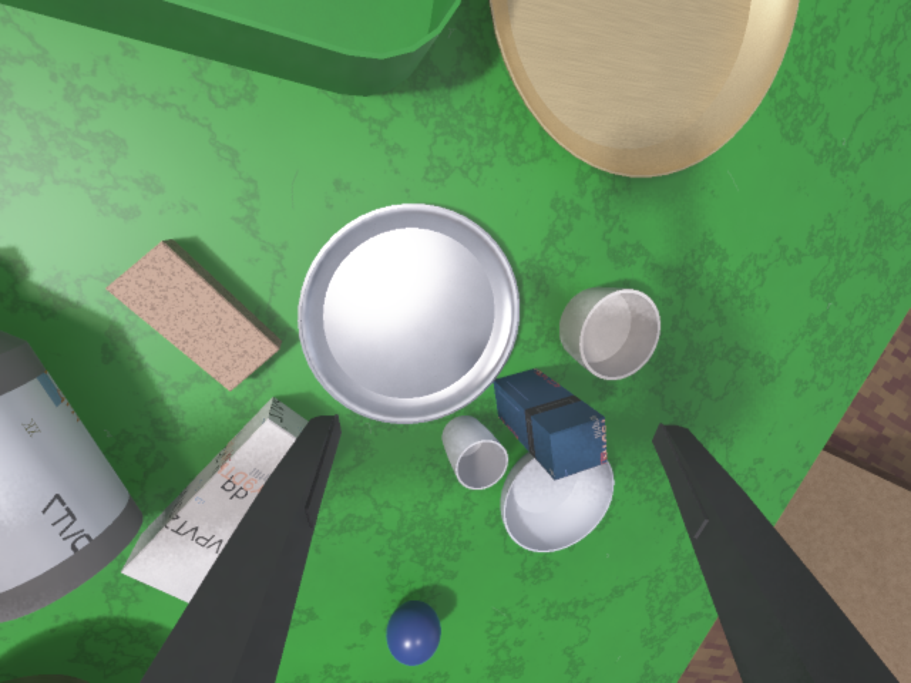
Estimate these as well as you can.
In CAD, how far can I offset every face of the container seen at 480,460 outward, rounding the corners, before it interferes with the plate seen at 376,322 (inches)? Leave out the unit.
0.4

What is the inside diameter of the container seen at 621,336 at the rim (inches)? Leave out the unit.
2.2

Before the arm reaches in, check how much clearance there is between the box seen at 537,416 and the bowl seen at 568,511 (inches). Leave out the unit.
0.8

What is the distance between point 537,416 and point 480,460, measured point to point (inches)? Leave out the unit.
2.8

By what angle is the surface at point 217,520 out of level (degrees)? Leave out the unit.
0

